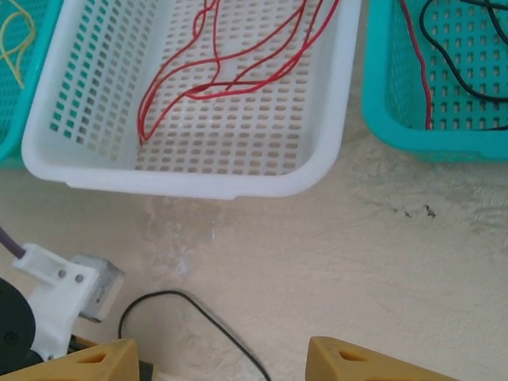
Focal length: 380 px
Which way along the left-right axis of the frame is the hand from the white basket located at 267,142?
left
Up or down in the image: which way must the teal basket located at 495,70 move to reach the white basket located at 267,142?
down
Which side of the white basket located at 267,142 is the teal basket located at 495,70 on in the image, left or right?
right
